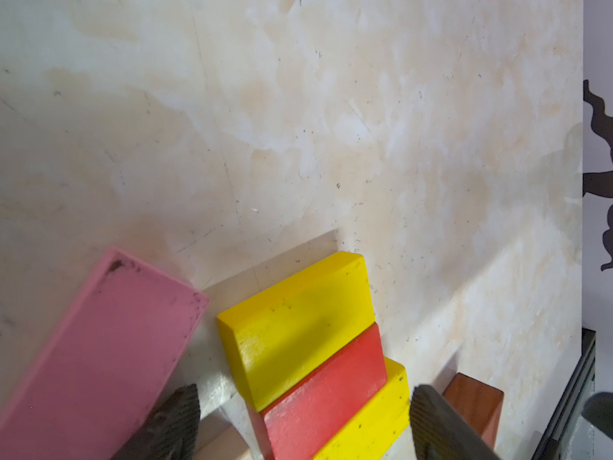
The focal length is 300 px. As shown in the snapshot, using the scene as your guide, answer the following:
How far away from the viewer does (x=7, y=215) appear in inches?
2.65

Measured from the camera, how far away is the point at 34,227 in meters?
0.070

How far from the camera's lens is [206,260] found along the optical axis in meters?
0.097

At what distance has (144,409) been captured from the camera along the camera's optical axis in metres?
0.075

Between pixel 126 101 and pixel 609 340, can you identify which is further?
pixel 609 340

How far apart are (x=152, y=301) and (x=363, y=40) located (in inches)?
5.14

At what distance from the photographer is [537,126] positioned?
11.37 inches

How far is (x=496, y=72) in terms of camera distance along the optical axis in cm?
22.3

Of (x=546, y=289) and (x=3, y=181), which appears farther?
(x=546, y=289)

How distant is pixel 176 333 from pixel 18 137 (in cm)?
5.7

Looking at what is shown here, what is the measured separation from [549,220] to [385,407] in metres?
0.308

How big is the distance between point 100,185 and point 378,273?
0.396 ft

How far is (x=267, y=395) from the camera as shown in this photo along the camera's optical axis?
9.7 cm

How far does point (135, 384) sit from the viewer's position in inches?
2.91

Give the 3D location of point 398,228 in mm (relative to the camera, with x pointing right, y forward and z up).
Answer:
(48, 161, 1)

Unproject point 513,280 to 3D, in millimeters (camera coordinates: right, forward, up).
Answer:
(185, 273, -43)

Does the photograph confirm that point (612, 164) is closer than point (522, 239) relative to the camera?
No
